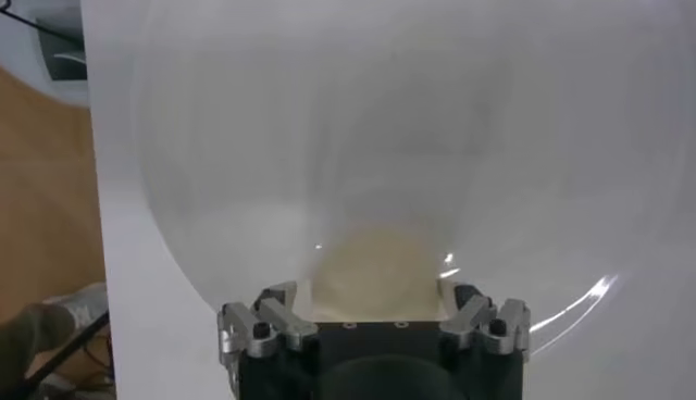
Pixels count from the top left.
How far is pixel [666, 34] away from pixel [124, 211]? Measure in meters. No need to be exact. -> 0.35 m.
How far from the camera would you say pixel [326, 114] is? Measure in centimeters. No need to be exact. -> 22 cm.
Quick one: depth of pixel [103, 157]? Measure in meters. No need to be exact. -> 0.24 m.
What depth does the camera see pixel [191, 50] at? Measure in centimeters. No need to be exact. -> 21 cm.
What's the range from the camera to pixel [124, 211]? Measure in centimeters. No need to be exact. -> 25 cm.
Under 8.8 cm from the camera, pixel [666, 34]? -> No.
